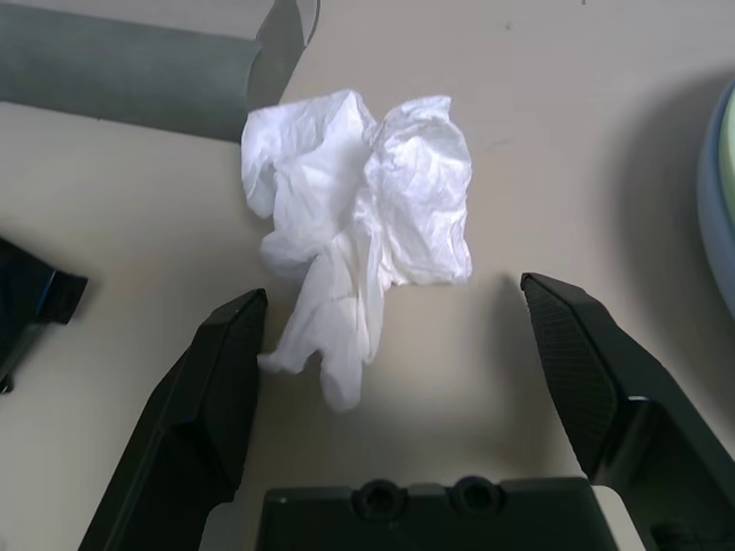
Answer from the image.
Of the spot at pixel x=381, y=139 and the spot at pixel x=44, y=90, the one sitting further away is the spot at pixel x=44, y=90.
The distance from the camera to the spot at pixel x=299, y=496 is 6.3 cm.
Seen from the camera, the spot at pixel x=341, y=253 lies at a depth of 11.6 cm.
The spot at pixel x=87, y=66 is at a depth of 14.3 cm.
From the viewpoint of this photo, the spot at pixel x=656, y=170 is 14.8 cm away.
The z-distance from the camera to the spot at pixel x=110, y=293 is 12.3 cm.
